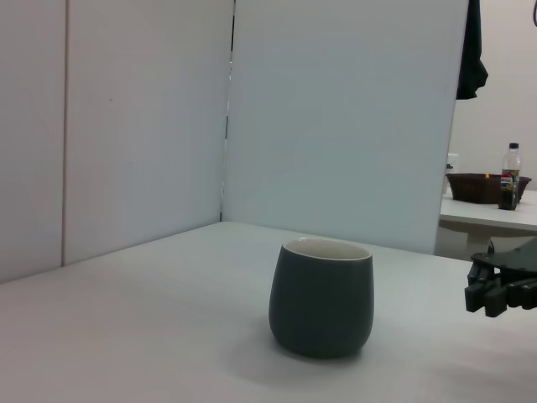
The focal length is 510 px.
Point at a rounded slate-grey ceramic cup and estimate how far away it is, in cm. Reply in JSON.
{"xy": [321, 295], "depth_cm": 42.5}
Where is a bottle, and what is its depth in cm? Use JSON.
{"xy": [512, 164], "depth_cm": 188.4}
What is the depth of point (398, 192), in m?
0.866
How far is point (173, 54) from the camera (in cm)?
79.0
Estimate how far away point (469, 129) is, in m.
2.662
